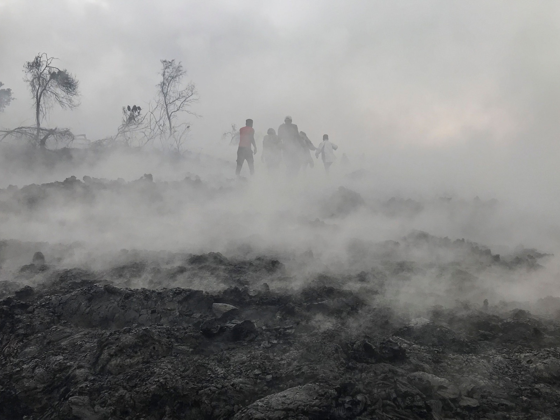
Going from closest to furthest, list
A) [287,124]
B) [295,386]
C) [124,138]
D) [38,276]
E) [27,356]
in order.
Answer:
[295,386] < [27,356] < [38,276] < [287,124] < [124,138]

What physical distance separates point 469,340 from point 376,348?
0.82 meters

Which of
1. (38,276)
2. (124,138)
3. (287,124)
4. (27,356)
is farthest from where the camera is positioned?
(124,138)

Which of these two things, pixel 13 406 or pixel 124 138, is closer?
pixel 13 406

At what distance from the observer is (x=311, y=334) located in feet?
10.4

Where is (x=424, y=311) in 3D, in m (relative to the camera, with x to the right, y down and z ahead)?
(1.34, 0.94, 3.51)

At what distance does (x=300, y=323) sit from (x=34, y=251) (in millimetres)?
3871

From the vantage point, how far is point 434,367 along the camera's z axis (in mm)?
2679

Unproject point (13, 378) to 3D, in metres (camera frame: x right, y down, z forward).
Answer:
(-1.82, 1.15, 2.69)

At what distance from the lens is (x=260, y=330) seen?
3248 mm

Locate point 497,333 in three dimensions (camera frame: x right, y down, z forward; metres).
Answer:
(1.80, 1.02, 3.12)

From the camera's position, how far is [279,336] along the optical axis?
3.15 m

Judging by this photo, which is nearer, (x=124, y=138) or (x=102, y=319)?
(x=102, y=319)

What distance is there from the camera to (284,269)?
4.59 meters

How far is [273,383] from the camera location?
2.55 meters

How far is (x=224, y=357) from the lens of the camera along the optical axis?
9.33 ft

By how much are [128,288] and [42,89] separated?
1340 cm

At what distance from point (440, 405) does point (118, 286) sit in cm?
329

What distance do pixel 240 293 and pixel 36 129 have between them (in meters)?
12.8

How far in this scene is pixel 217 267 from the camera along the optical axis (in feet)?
15.2

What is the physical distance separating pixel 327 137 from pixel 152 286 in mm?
9814

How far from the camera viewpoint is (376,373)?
258 centimetres
